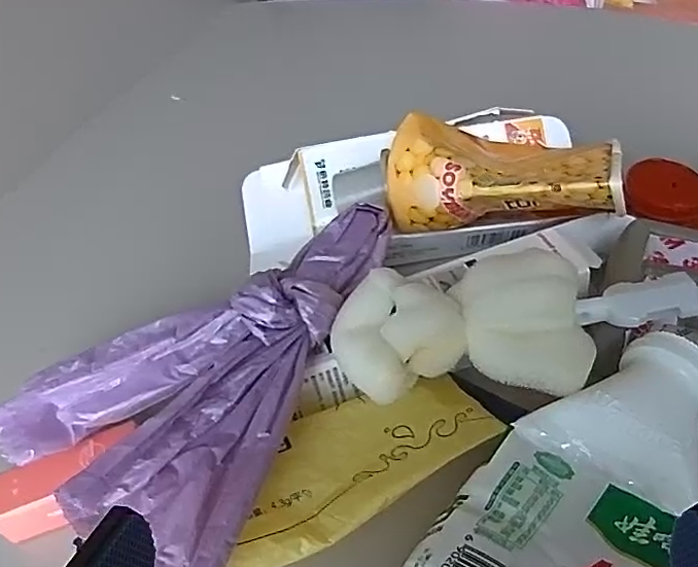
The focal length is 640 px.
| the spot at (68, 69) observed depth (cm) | 41.5 |
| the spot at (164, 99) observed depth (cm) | 43.4 |
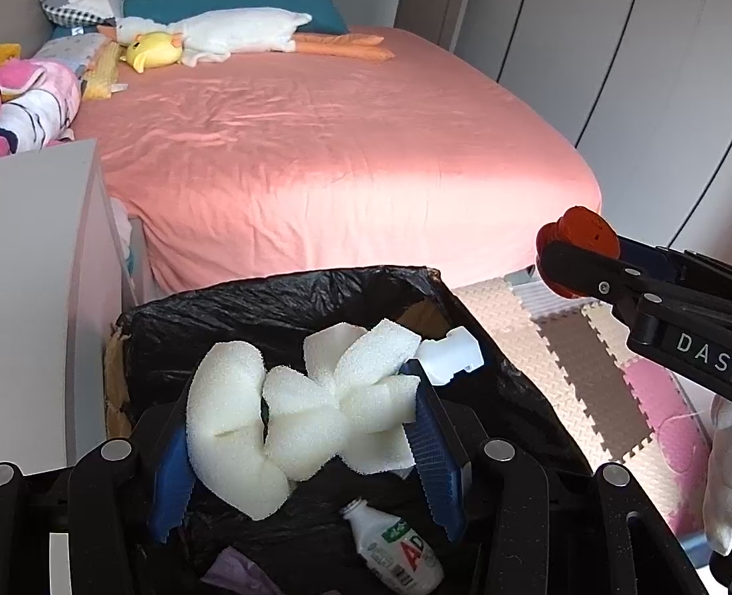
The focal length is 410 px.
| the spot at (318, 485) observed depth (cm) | 44.3 |
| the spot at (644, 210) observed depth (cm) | 162.5 |
